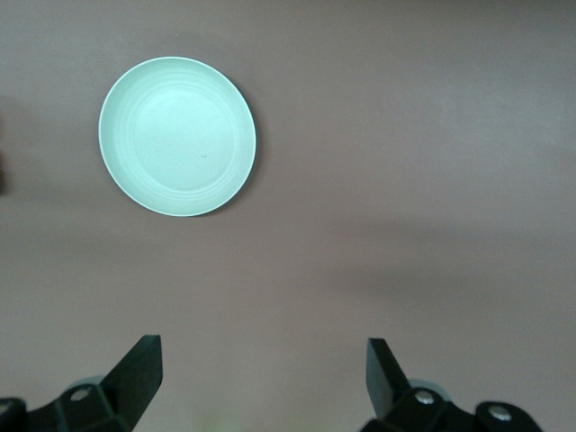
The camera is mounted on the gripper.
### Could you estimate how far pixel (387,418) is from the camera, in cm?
9.4 cm

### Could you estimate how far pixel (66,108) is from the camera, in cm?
51.4 cm

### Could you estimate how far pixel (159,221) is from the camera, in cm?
55.4 cm

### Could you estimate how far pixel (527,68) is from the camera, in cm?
51.1 cm

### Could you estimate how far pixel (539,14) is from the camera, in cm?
49.5 cm

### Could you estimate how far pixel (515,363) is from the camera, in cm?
62.1 cm

